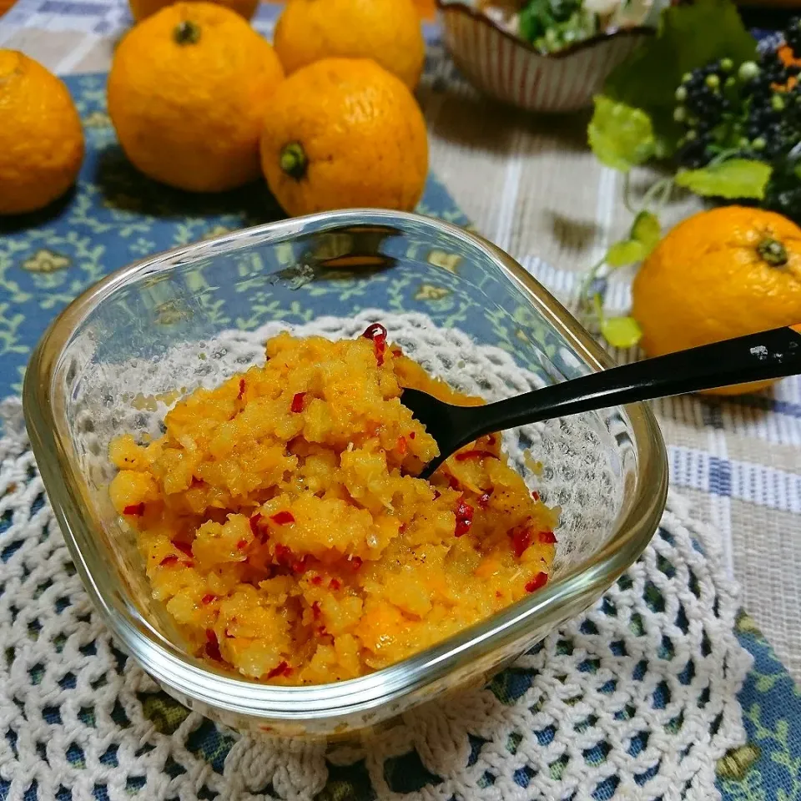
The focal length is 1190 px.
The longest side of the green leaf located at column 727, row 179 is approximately 3 cm.
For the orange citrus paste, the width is 11 cm.
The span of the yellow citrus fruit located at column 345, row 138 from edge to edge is 5 cm.
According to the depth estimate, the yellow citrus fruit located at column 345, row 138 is 39 cm from the camera.
